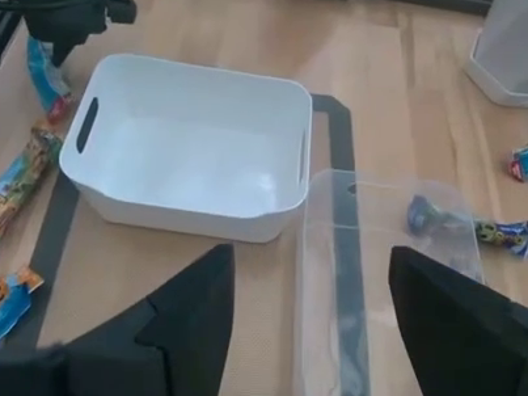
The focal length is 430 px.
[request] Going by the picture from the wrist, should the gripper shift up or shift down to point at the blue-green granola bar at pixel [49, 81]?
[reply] Up
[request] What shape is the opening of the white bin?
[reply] It's roughly rectangular with rounded corners.
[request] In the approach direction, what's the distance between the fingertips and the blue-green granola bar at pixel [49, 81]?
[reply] Approx. 352 millimeters
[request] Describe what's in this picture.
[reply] A black gripper is over a wood-look surface with dark tape strips, a white plastic bin, a clear plastic container and several colorful wrapped snacks scattered around.
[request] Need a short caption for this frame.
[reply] Gripper view of plastic bins and scattered wrapped snacks on a wood-look surface.
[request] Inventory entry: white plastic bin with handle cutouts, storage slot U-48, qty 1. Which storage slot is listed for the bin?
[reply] The bin is listed under storage slot U-48.
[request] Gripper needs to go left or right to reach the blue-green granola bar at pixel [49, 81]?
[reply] Left
